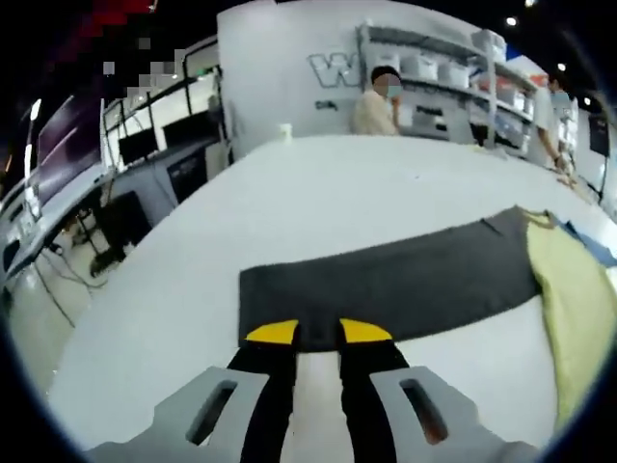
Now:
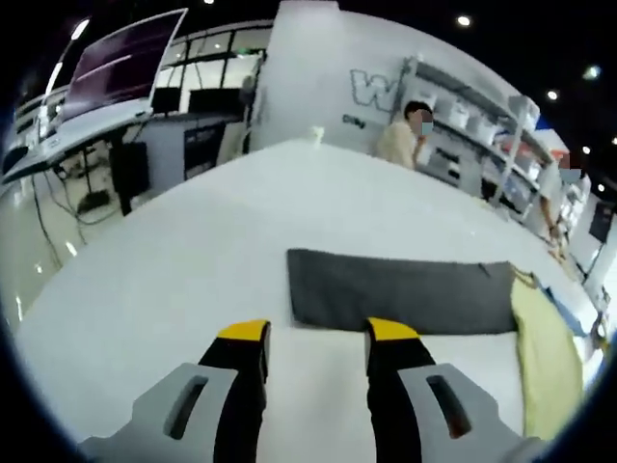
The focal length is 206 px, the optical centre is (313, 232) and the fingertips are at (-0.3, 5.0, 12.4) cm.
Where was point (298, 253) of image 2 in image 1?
[253, 272]
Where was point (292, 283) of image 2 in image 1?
[242, 313]
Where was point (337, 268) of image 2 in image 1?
[295, 278]
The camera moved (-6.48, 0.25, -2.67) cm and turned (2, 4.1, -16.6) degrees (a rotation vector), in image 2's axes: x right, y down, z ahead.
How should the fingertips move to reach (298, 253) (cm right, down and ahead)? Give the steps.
Match in image 1: (253, 272)
Lens distortion: small
Without the rotation = (253, 272) rotated by (-2, -4.1, 16.6) degrees = (226, 259)
Disparity in x = 226 - 298 = -72 px
Pixels from centre = 226 - 313 = -87 px
Depth = (focal length * move right - pixels from centre * move ahead) / disparity = (206 * (-6.48) - (-87) * (-2.67)) / (-72) = (-1334.88 - 232.29) / (-72) = -1567.17 / (-72) = 21.8 cm
Right of the camera = (x - centre x) * depth / focal length = (298 - 313) * 21.8 / 206 = -1.6 cm
Down from the camera = (y - centre y) * depth / focal length = (253 - 232) * 21.8 / 206 = 2.2 cm
From the fingertips = (right, down, depth) - fingertips = (-1.6, 2.2, 21.8) - (-0.3, 5.0, 12.4) = (-1.3, -2.8, 9.4) cm
Would closing now pinch that exact spot? no
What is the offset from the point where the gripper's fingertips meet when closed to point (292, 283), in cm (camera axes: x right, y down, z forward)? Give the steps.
Match in image 1: (242, 313)
Lens distortion: small
Without the rotation = (242, 313) rotated by (-2, -4.1, 16.6) degrees = (202, 297)
Disparity in x = 202 - 292 = -90 px
Pixels from centre = 202 - 313 = -111 px
Depth = (focal length * move right - pixels from centre * move ahead) / disparity = (206 * (-6.48) - (-111) * (-2.67)) / (-90) = (-1334.88 - 296.37) / (-90) = -1631.25 / (-90) = 18.1 cm
Right of the camera = (x - centre x) * depth / focal length = (292 - 313) * 18.1 / 206 = -1.8 cm
Down from the camera = (y - centre y) * depth / focal length = (283 - 232) * 18.1 / 206 = 4.5 cm
From the fingertips = (right, down, depth) - fingertips = (-1.8, 4.5, 18.1) - (-0.3, 5.0, 12.4) = (-1.5, -0.5, 5.7) cm
Would closing now pinch that exact spot? no
